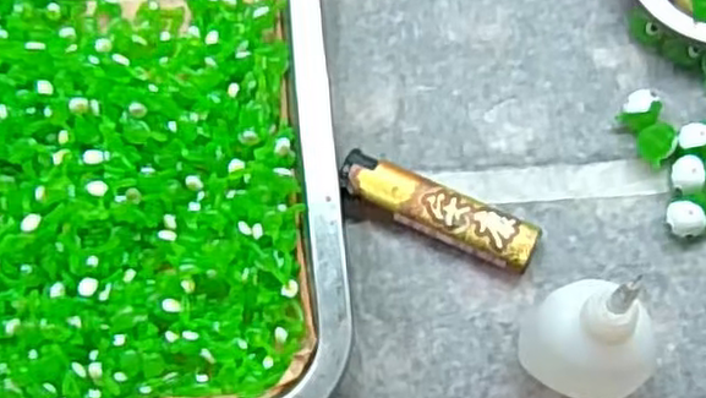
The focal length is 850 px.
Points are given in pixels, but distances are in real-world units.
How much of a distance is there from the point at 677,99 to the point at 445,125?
0.314 ft

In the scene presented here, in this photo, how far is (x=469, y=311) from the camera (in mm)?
318

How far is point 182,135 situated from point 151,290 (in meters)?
0.061

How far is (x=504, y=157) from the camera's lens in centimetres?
33.7

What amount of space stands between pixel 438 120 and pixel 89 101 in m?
0.135

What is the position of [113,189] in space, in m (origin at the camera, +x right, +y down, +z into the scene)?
(-0.088, -0.004, 0.328)

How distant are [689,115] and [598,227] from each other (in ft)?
0.203

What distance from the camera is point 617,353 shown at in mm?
248

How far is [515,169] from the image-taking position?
0.335 meters

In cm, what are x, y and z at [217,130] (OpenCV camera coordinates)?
(-5.1, -2.6, 33.7)

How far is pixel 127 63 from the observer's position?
0.353 meters

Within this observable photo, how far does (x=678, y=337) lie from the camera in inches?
12.11

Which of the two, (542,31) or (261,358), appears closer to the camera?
(261,358)

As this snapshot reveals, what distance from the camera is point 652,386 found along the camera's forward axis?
0.304 meters

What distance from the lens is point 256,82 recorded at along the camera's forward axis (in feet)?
1.127

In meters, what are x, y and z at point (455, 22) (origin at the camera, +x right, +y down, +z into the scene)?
(0.044, -0.074, 0.358)

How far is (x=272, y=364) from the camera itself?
307mm

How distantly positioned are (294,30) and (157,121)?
64 mm

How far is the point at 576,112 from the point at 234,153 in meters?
0.138
